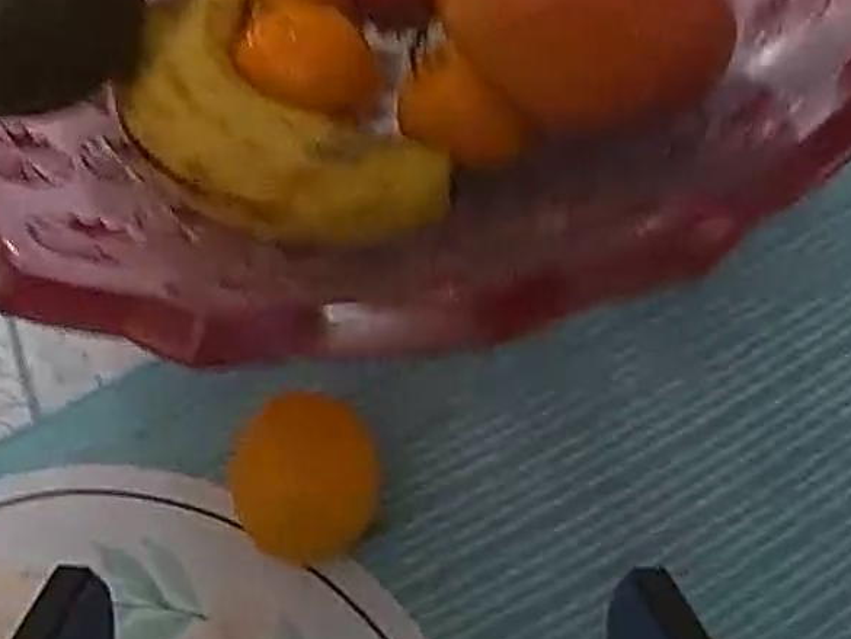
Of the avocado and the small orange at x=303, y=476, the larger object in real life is the avocado.
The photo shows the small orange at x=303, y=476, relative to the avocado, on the right.
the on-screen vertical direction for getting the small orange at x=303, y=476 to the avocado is up
